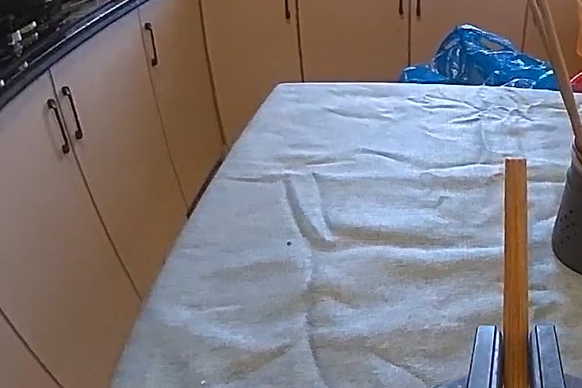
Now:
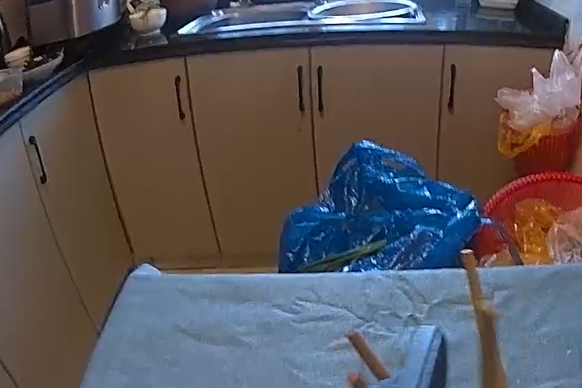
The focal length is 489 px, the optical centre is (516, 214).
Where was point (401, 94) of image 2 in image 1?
[492, 4]
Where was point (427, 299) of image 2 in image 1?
[529, 102]
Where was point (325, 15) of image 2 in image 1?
out of view
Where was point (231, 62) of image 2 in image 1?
out of view
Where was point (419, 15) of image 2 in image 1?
out of view
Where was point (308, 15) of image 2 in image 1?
out of view
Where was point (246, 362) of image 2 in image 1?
[387, 127]
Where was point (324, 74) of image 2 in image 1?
out of view
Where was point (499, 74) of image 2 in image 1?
out of view
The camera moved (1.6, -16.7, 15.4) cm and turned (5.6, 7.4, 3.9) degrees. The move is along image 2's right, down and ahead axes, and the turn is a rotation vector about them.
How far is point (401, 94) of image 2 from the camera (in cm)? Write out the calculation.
Match in image 1: (492, 4)
Lens distortion: too large to triangulate
Estimated depth ~ 129.0 cm
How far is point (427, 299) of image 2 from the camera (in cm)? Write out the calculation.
Match in image 1: (529, 102)
Lens distortion: small
Without the rotation = (529, 102) rotated by (-5.6, -7.4, -3.9) degrees = (460, 152)
Parallax in y = 152 - 299 = -147 px
Pixels from centre = 152 - 214 = -62 px
Depth = (focal length * move down - pixels from centre * move ahead) / parallax = (489 * (-16.7) - (-62) * 15.4) / (-147) = (-8166.3 - (-954.8)) / (-147) = -7211.5 / (-147) = 49.1 cm
